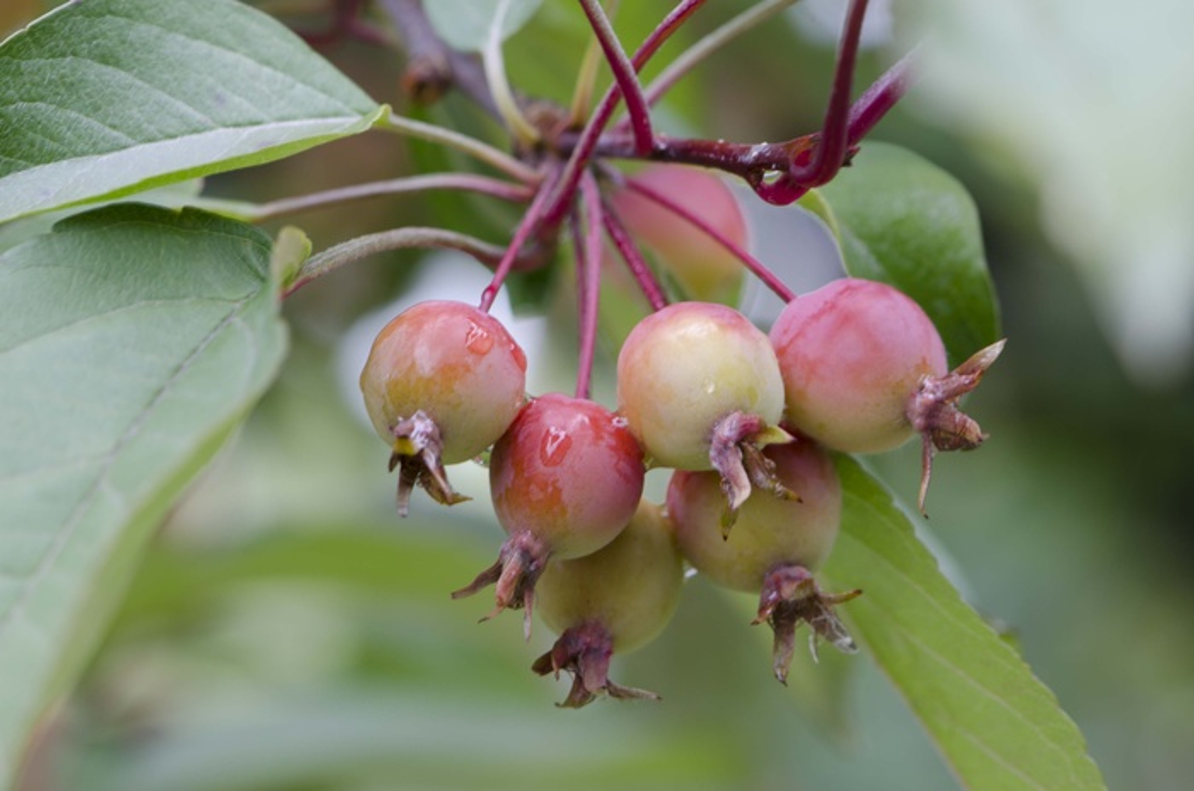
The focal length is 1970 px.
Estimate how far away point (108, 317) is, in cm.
16.3
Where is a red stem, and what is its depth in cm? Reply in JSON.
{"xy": [589, 283], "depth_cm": 19.1}
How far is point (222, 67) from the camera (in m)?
0.187
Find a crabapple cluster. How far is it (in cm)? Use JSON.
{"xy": [683, 427], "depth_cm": 16.7}
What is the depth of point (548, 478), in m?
0.167
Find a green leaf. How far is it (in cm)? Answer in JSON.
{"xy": [915, 241], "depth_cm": 20.6}
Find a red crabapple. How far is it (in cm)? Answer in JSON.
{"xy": [558, 491], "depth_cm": 16.6}
